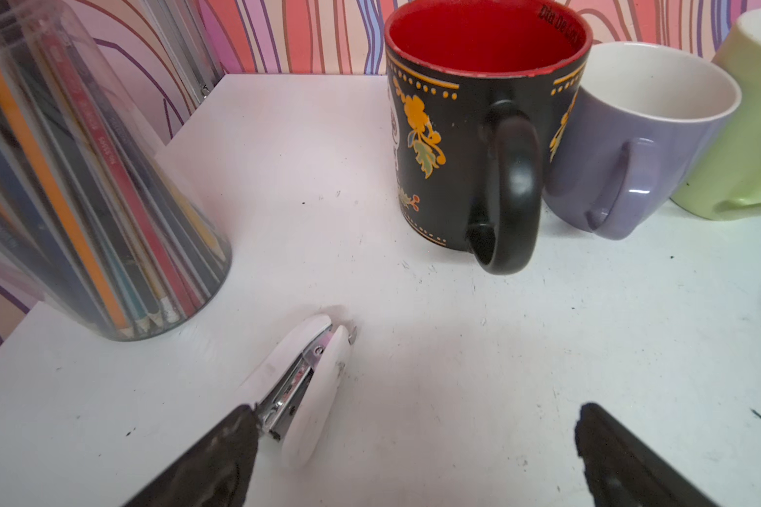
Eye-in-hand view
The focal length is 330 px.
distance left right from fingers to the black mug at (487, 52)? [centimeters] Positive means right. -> 4.9
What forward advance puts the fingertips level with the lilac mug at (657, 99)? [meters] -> 0.167
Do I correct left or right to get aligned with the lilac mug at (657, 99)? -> right
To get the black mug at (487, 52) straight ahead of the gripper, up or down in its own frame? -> up
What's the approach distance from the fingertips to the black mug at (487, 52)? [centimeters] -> 18.2
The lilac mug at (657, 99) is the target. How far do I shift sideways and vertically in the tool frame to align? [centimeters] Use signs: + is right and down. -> [16.0, -6.7]
